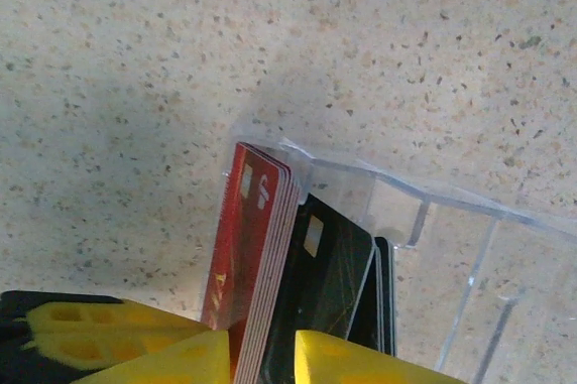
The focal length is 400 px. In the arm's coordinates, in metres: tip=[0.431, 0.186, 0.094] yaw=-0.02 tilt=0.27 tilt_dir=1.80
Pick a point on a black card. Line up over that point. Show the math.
Black card: at (331, 251)
Where the gripper would land: (267, 300)
Offset right in the picture ≈ 0.018 m
Offset up in the picture ≈ 0.017 m
Picture right, in the arm's axes = (cos(yaw), sin(yaw)) = (cos(-0.02), sin(-0.02)) = (1.000, -0.020)
Picture up, in the arm's axes = (-sin(yaw), cos(yaw)) = (0.020, 1.000)
Move = offset right × picture right + offset up × picture up = 0.018 × (1.000, -0.020) + 0.017 × (0.020, 1.000) = (0.018, 0.017) m
Target = tip + move = (0.431, 0.186) + (0.018, 0.017) = (0.449, 0.203) m
Length of the move = √(0.018² + 0.017²) = 0.025 m
Lined up before moving (within 0.02 m)? 0.025 ≥ 0.02, so no
